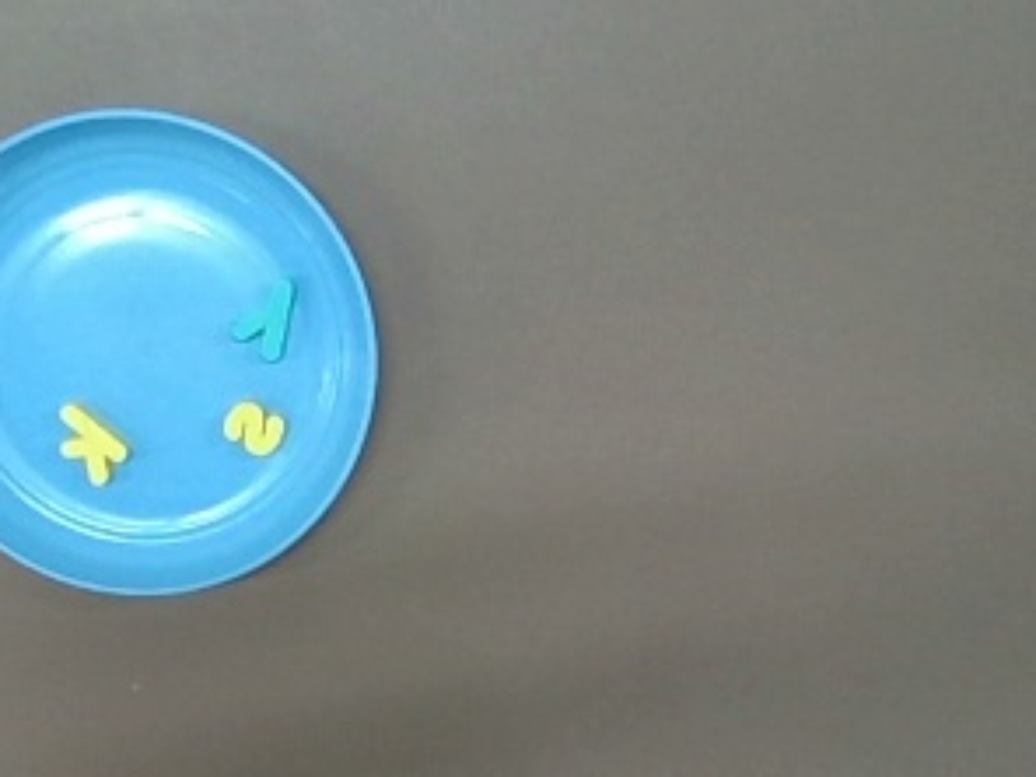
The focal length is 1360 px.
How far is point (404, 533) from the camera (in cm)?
60.0
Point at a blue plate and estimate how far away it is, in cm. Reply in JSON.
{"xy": [134, 306], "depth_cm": 56.3}
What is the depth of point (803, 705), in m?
0.628
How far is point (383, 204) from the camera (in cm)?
56.3
